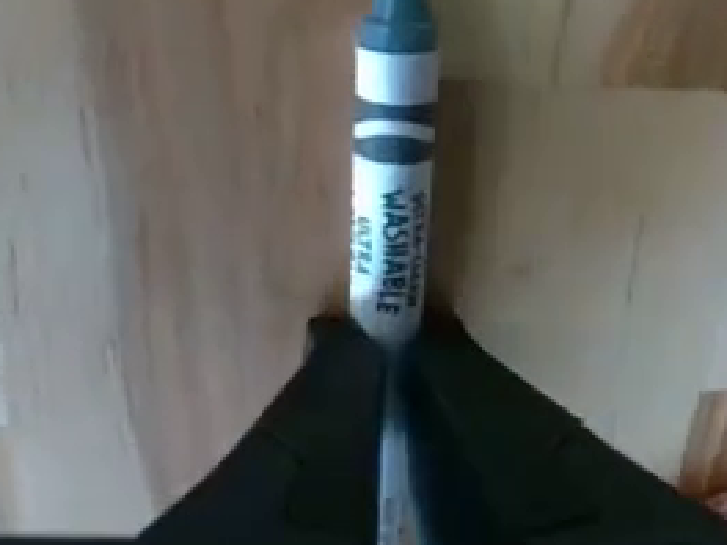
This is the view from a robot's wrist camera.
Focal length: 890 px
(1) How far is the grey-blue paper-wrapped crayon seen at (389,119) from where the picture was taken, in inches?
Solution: About 3.5 in.
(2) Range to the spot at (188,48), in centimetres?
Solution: Maybe 9.1 cm.
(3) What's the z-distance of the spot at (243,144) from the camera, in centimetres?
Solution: About 9.7 cm.
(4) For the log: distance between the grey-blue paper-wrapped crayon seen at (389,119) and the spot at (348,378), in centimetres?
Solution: ~2.6 cm
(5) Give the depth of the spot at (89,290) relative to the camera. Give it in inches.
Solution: 4.1 in.
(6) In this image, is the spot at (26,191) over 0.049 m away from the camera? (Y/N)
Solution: Y.
